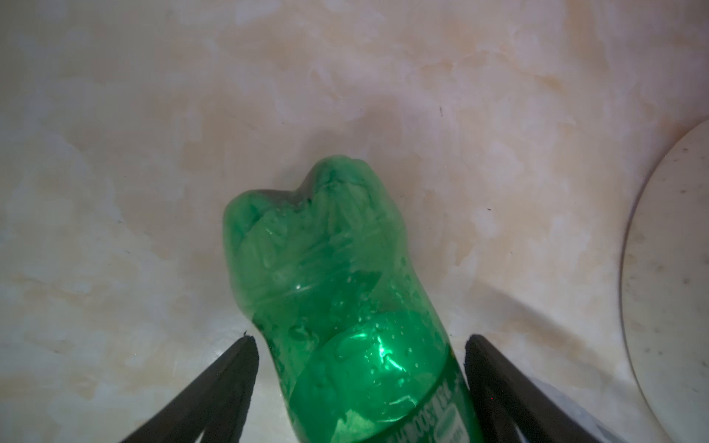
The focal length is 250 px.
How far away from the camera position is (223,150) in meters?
0.12

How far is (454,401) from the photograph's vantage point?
0.07 m

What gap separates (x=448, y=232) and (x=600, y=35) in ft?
0.48

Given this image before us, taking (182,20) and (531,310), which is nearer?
(182,20)

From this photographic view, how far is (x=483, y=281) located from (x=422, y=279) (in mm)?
34

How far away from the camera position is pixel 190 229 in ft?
0.38

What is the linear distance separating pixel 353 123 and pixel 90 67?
12.1cm

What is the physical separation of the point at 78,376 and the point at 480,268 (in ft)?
0.64

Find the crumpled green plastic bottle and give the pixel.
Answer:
[326,268]

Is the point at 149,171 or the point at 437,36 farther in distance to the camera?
the point at 437,36

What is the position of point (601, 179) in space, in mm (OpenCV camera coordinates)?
(143, -17, 145)

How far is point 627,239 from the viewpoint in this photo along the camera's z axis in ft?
0.47

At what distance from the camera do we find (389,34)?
0.13 metres

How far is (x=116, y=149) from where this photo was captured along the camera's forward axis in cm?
11.2

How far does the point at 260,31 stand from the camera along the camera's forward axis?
12.2 cm

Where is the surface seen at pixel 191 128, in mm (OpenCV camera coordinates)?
(-79, -36, 116)

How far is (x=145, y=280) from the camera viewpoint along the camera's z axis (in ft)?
0.37

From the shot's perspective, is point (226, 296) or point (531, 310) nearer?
point (226, 296)
